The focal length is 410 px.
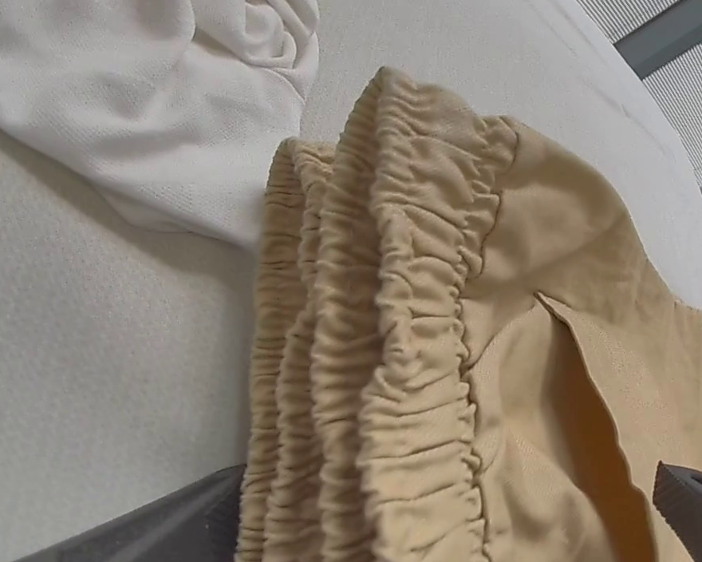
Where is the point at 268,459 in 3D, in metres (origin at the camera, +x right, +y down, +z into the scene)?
(-0.017, 0.034, 0.077)

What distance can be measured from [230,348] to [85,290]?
33mm

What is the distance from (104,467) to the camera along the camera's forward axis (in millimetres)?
72

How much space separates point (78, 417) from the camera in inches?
2.86

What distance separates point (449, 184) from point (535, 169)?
2.7cm

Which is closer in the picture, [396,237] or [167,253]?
[396,237]

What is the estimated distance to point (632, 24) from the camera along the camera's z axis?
3.204ft

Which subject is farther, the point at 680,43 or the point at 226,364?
the point at 680,43

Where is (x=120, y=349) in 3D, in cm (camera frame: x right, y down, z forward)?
(-4.7, 1.4, 8.2)

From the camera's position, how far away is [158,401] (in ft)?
0.27

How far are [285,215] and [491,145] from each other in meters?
0.05

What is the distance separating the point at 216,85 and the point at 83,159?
1.50 inches

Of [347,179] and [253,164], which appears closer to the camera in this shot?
[347,179]

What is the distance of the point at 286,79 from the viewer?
0.395ft

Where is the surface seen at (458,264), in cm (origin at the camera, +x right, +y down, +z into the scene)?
(2.0, -0.3, 7.7)

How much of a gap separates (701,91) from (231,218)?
1.62 meters

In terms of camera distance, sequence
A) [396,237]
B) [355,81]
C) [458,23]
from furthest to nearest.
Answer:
[458,23] > [355,81] > [396,237]

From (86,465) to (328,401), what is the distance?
0.162ft

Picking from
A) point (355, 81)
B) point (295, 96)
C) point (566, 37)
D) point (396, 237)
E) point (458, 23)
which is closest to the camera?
point (396, 237)

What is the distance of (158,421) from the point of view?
0.08 metres

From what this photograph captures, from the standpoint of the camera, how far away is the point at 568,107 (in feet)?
1.00

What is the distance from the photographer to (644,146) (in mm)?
472

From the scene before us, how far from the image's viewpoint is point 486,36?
254mm
